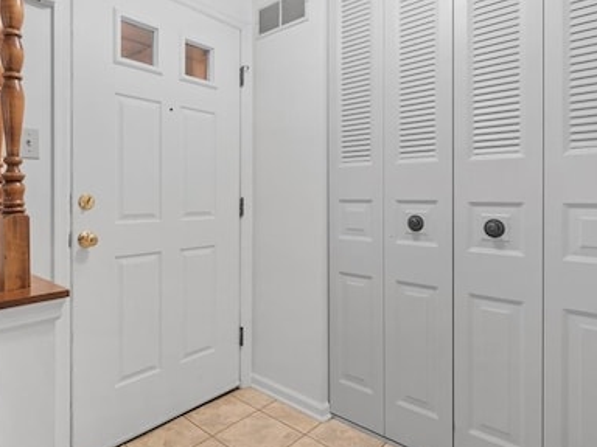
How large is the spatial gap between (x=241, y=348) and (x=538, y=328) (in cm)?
153

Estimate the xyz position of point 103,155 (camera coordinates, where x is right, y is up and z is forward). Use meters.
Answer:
(-0.86, 0.30, 1.74)

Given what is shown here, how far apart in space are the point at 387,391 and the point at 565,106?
1390 mm

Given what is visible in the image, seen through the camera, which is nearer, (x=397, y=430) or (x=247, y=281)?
(x=397, y=430)

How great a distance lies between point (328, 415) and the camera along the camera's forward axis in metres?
2.18

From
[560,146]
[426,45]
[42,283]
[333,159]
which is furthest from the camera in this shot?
[333,159]

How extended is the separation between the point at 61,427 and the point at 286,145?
163 cm

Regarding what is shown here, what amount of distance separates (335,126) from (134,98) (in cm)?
98

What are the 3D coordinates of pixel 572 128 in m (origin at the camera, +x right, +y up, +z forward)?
(0.94, 0.33, 1.45)

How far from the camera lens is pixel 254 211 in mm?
2439

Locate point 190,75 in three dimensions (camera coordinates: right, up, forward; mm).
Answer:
(-576, 790, 2092)

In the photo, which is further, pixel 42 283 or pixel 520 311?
pixel 520 311

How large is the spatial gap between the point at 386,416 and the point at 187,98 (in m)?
1.82

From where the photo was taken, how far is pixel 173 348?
82.4 inches

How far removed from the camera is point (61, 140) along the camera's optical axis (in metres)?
1.59

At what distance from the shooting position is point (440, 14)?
1694mm

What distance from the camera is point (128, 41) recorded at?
1.82 metres

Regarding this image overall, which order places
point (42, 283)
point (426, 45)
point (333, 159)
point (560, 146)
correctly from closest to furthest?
point (42, 283), point (560, 146), point (426, 45), point (333, 159)

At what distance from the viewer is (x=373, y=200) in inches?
77.5

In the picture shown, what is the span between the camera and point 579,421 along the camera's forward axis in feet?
4.97

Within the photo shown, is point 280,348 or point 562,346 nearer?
point 562,346

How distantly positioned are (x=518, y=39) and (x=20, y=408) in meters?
1.91

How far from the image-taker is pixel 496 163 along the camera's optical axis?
1610 mm
